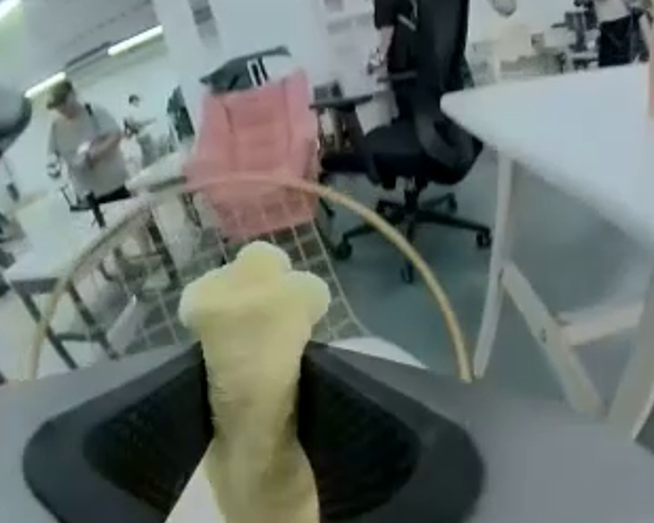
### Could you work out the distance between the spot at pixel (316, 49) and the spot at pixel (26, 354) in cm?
361 cm

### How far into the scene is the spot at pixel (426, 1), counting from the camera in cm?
71 cm

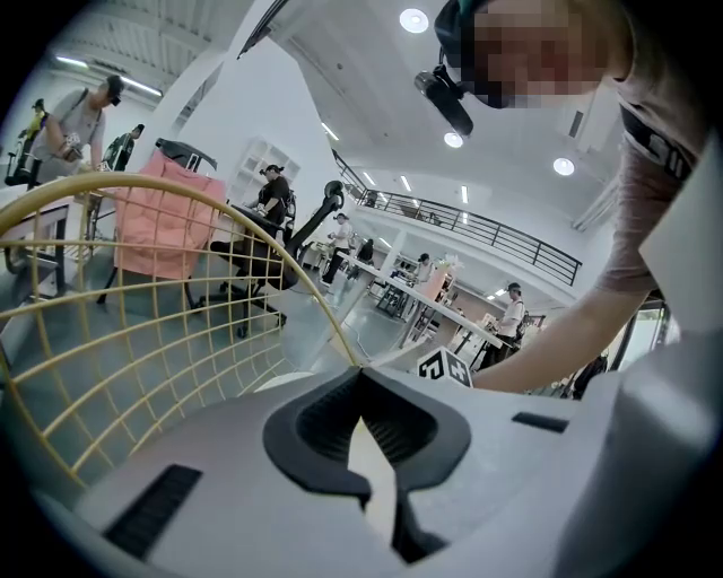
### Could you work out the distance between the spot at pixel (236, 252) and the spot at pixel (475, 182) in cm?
670 cm

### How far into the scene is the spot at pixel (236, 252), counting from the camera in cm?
84 cm

